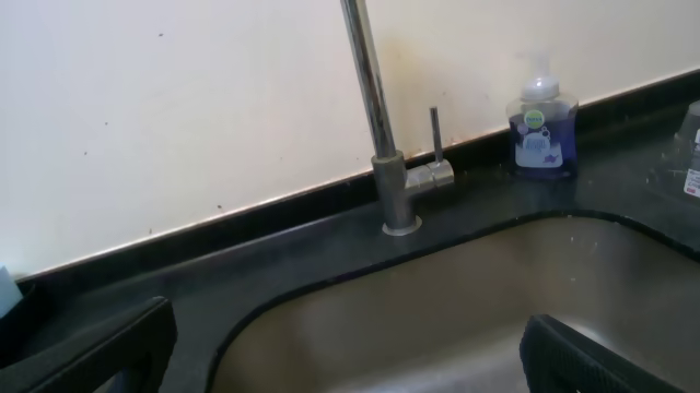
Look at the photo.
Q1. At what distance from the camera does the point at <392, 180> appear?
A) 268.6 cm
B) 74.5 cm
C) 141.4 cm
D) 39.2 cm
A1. D)

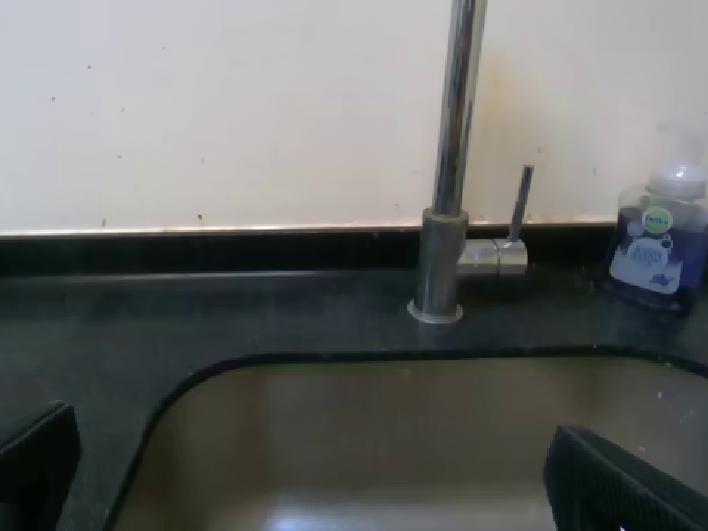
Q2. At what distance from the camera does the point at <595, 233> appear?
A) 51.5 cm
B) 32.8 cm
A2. A)

